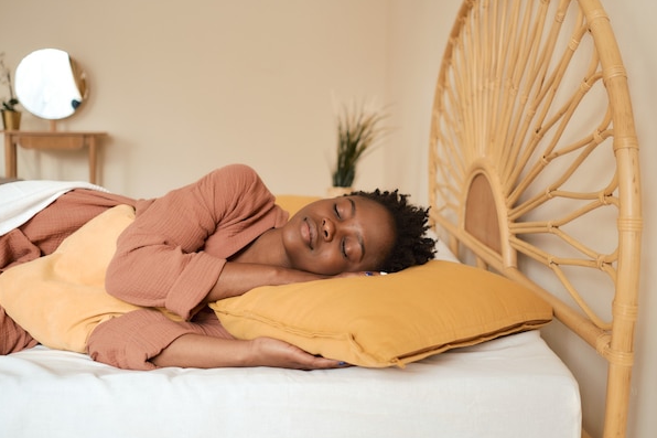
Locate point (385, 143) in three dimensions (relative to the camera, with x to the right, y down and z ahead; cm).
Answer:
(42, -56, 452)

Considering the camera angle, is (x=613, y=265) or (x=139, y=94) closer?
(x=613, y=265)

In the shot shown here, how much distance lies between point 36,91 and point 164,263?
149 inches

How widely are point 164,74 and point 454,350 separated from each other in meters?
3.93

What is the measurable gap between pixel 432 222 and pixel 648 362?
139cm

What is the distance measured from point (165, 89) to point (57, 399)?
390cm

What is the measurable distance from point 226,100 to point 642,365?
3.93m

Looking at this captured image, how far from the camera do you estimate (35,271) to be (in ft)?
4.62

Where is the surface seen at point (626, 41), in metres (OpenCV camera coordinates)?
(0.57, -0.34, 1.16)

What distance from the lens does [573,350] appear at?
1.37 m

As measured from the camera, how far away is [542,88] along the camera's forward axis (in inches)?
55.3

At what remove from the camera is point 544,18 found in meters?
1.39

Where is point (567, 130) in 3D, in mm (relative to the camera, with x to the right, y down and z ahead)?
(553, -204, 1404)

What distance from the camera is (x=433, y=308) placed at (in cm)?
109

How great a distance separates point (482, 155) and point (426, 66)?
4.53ft

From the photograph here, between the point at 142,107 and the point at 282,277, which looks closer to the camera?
the point at 282,277

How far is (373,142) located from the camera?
14.9 ft

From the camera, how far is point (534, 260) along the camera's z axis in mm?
1597

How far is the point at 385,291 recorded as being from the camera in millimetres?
1111

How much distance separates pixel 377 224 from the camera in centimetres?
136

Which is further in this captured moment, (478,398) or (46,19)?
(46,19)

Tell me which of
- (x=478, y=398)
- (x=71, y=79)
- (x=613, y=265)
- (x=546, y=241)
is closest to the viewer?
(x=478, y=398)

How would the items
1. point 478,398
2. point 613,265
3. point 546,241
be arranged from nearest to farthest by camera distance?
1. point 478,398
2. point 613,265
3. point 546,241
